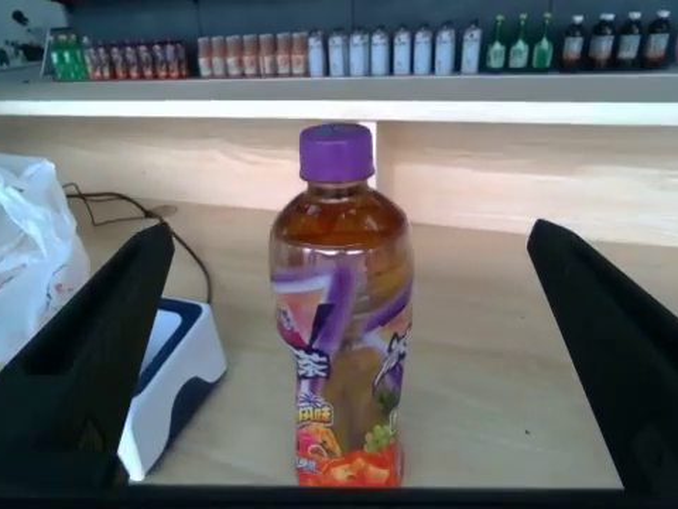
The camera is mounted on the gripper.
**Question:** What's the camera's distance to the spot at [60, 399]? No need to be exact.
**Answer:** 7 centimetres.

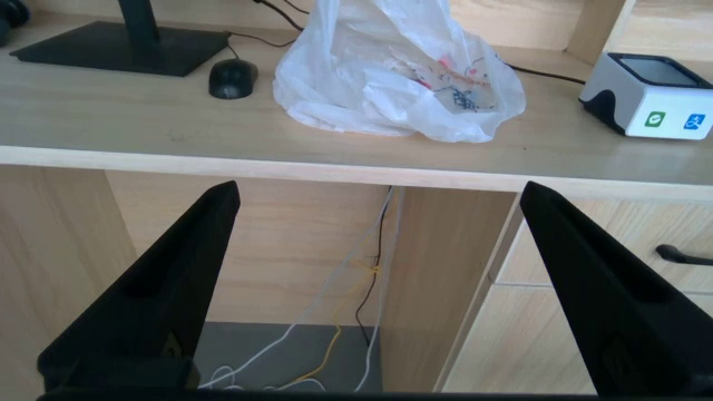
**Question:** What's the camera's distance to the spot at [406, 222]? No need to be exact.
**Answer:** 85 centimetres.

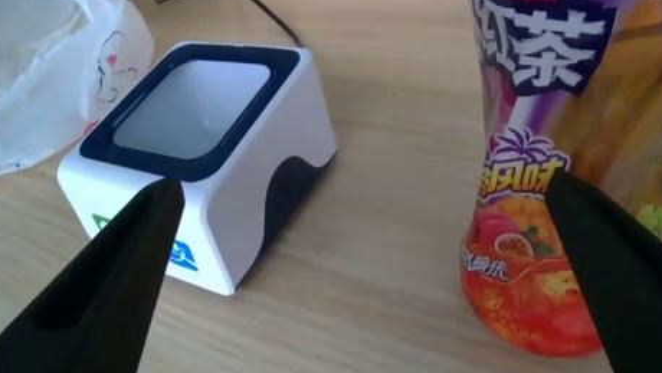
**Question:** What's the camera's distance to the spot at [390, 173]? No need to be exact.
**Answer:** 25 centimetres.

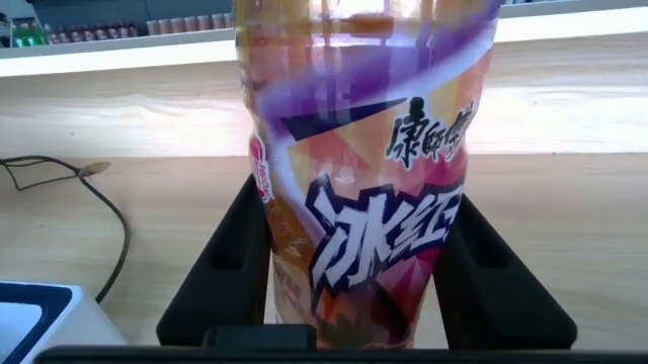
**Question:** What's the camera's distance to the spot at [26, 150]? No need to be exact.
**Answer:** 53 centimetres.

